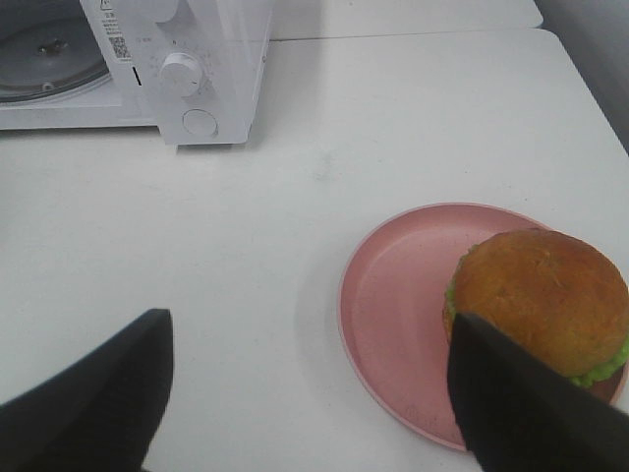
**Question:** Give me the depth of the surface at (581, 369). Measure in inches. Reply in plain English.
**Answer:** Looking through the camera, the surface at (581, 369) is about 10.9 inches away.

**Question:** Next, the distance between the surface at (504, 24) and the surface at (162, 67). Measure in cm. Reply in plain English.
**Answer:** distance from the surface at (504, 24) to the surface at (162, 67) is roughly 47.3 centimeters

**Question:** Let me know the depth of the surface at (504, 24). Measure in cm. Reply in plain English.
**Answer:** The z-distance from the camera to the surface at (504, 24) is 67.4 centimeters.

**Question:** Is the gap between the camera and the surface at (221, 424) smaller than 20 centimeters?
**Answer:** no

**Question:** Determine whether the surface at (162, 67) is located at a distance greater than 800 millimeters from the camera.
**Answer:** no

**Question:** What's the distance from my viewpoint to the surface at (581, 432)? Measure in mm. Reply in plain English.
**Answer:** Measured from the camera, the surface at (581, 432) is 73 millimeters away.

